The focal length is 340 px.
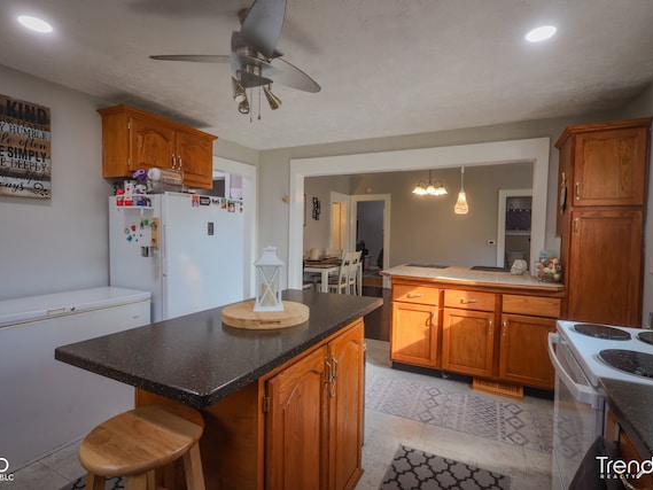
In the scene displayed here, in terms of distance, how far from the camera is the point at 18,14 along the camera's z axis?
162 centimetres

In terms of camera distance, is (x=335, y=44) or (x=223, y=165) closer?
(x=335, y=44)

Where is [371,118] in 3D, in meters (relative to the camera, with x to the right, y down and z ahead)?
(0.40, -1.12, 3.04)

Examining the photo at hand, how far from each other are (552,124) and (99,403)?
402 cm

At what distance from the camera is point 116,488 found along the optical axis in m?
1.75

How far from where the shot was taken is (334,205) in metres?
7.80

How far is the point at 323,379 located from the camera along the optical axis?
1.36m

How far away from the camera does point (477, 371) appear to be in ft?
9.11

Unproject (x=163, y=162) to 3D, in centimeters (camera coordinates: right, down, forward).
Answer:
(-134, -68, 282)

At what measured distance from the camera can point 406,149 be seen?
350cm

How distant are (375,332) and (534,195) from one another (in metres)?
2.32

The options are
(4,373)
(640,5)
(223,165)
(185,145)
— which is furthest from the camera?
(223,165)

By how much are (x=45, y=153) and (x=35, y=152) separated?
6 cm

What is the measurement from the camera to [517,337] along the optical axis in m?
2.65

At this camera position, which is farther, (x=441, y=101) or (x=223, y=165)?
(x=223, y=165)

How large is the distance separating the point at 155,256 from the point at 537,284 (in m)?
2.84

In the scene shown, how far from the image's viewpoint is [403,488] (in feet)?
5.69

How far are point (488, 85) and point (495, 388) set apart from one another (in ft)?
7.52

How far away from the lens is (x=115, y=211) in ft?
8.72

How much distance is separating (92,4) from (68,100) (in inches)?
48.3

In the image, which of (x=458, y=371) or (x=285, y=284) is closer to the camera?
(x=458, y=371)

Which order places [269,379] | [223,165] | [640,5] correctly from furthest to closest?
[223,165] → [640,5] → [269,379]

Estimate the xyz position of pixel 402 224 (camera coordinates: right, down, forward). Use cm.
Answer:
(159, -43, 718)
